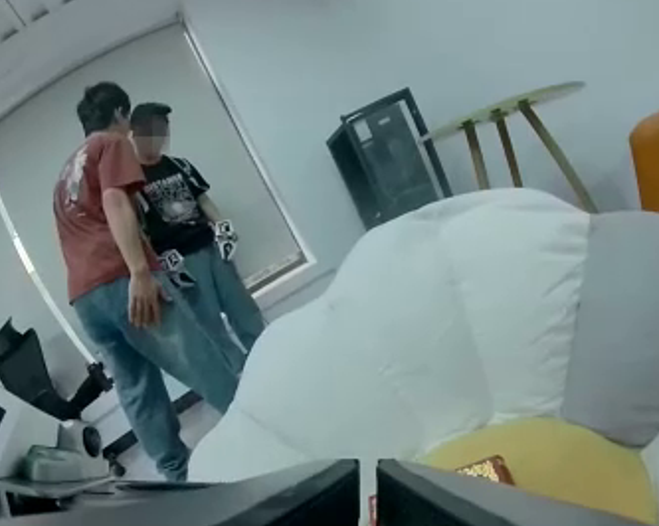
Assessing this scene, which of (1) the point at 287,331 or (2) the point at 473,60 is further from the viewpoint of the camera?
(2) the point at 473,60

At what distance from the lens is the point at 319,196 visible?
212.8cm

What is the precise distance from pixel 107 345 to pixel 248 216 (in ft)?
4.561

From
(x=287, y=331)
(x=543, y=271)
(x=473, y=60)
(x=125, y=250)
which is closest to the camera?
(x=543, y=271)

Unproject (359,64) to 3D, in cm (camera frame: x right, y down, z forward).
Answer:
(19.9, -156.9, 219.0)

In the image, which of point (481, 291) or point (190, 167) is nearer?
point (481, 291)

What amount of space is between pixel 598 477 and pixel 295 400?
447 millimetres

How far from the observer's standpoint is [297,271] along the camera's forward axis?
6.871 ft

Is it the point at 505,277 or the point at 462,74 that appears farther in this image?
the point at 462,74

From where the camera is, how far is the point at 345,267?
574mm

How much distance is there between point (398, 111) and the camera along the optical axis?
1.514 meters

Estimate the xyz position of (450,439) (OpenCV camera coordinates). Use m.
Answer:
(0.193, 0.284, 0.404)

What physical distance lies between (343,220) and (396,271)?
1.708 metres

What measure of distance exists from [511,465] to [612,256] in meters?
0.330

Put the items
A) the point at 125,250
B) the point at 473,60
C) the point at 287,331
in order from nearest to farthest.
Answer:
the point at 287,331 → the point at 125,250 → the point at 473,60

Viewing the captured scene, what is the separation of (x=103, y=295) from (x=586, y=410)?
1.268m

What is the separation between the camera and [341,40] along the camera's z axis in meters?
2.148

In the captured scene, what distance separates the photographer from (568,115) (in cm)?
113.2

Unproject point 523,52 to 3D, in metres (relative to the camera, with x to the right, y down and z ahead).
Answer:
(0.908, -1.087, 1.181)

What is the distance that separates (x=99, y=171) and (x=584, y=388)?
142.6 cm

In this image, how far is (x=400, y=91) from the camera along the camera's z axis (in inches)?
57.40

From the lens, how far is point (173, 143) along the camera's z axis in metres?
2.011

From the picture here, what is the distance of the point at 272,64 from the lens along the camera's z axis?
2026 millimetres
